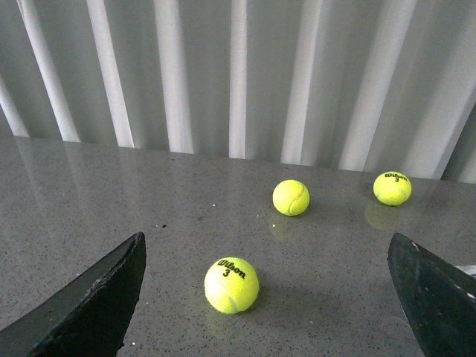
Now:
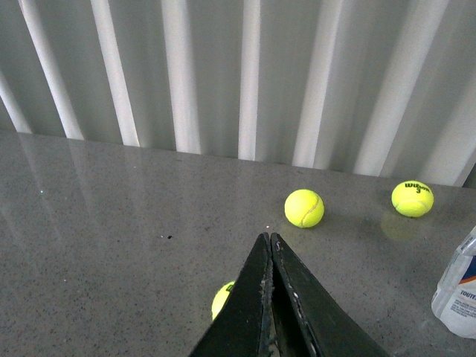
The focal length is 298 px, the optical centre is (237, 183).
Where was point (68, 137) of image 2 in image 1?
[65, 139]
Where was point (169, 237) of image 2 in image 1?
[164, 226]
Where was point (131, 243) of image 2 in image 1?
[127, 232]
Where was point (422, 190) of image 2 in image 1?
[400, 179]
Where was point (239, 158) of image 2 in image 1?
[230, 156]
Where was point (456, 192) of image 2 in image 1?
[434, 184]
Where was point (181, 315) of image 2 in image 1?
[176, 293]
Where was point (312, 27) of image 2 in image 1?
[294, 32]
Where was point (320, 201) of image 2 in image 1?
[306, 189]
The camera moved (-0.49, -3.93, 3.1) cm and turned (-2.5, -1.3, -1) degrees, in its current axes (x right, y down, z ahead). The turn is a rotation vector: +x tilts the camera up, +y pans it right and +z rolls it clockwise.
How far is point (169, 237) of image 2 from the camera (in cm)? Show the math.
Match in image 1: (164, 226)
Lens distortion: small
Without the rotation = (164, 226) rotated by (2.5, 1.3, 1) degrees = (171, 211)
Parallax in y = 211 − 237 = -26 px
Pixels from centre = 211 − 183 = 28 px
Depth = (focal length × move down − pixels from centre × move ahead) ÷ parallax = (298 × (-3.93) − 28 × 3.1) ÷ (-26) = (-1171.14 − 86.8) ÷ (-26) = -1257.94 ÷ (-26) = 48.4 cm
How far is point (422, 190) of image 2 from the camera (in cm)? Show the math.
Match in image 1: (400, 179)
Lens distortion: small
Without the rotation = (400, 179) rotated by (2.5, 1.3, 1) degrees = (409, 169)
Parallax in y = 169 − 190 = -21 px
Pixels from centre = 169 − 183 = -14 px
Depth = (focal length × move down − pixels from centre × move ahead) ÷ parallax = (298 × (-3.93) − (-14) × 3.1) ÷ (-21) = (-1171.14 − (-43.4)) ÷ (-21) = -1127.74 ÷ (-21) = 53.7 cm
